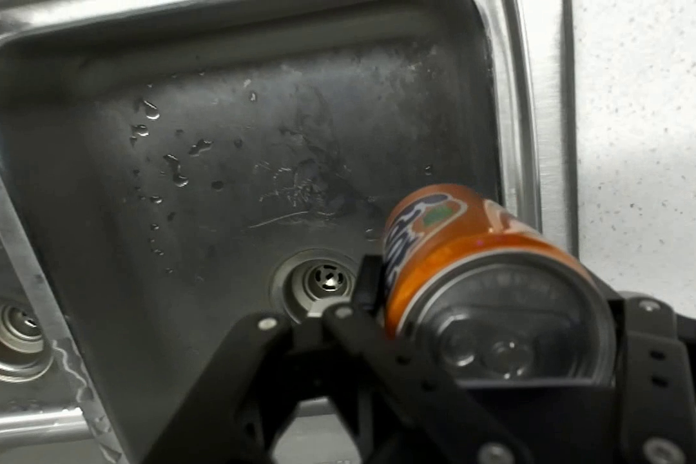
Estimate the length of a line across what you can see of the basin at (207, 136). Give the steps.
Physical size: about 40.8 cm
Opposite edges: (9, 256), (521, 25)
Size in the image = sqrt((521 - 9)^2 + (256 - 25)^2) = 562 px
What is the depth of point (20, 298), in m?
0.537
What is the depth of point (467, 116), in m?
0.397
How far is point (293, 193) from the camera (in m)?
0.473
